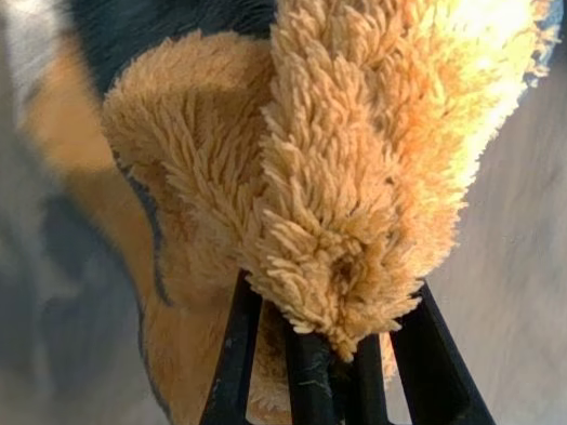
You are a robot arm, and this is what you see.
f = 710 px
1. From where the camera sits, does point (12, 381) lie nearer than point (557, 409)?
Yes.
2. Tell me the distance from the viewpoint to point (499, 191). A rough figure will do.
Around 409 mm.
3. What's the z-distance of point (565, 177) from the camera? A rough figure will do.
About 421 mm.
4. i need the depth for point (544, 307)
A rough figure will do.
The camera is 452 mm from point (544, 307).
5. hey which is further back, point (18, 320) or point (516, 373)
Looks like point (516, 373).
6. Kindly provide the distance between point (516, 373) and point (12, 381). A rough figure will do.
Around 311 mm, point to point.
